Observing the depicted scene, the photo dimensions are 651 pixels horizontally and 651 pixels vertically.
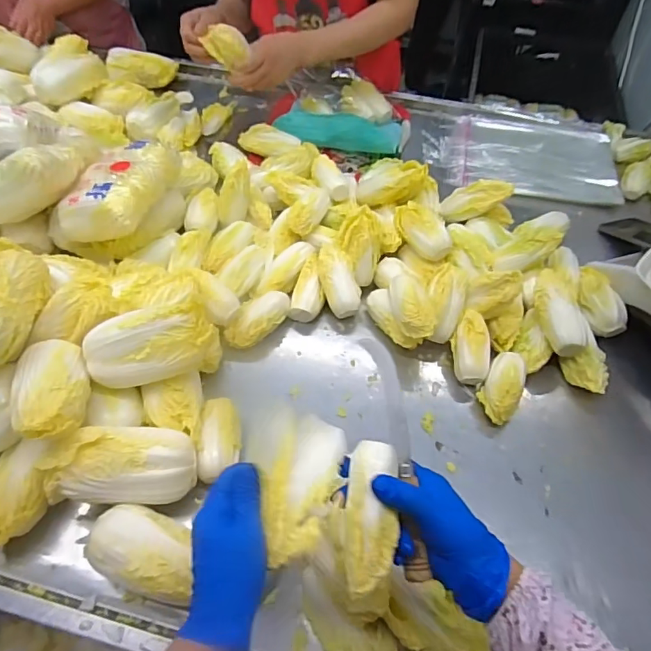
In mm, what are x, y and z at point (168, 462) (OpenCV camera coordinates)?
(-171, 149, 522)

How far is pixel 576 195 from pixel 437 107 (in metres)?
0.368

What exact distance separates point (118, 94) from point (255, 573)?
0.976 m

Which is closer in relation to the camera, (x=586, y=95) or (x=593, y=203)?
(x=593, y=203)

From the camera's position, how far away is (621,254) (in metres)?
0.830

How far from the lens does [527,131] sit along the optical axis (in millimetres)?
1045

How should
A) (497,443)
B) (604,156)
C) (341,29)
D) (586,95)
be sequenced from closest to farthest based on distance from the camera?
(497,443)
(341,29)
(604,156)
(586,95)

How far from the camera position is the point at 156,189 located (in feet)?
2.381

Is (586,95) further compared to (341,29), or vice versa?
(586,95)

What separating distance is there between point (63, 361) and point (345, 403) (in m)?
0.346

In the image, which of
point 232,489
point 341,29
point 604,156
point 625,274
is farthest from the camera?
point 604,156

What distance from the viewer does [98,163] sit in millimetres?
726

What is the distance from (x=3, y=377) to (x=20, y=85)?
27.55 inches

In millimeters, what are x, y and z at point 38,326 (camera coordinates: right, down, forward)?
(-347, 1, 582)

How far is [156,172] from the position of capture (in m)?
0.720

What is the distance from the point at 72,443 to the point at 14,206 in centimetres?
39.0

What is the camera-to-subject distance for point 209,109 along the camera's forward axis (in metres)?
1.036

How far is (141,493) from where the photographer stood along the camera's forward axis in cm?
51.7

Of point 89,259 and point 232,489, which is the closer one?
point 232,489

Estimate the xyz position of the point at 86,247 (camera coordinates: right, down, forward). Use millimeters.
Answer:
(-364, -119, 733)

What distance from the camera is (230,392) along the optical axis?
0.656m

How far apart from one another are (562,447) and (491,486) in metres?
0.117

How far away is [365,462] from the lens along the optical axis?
0.400 m
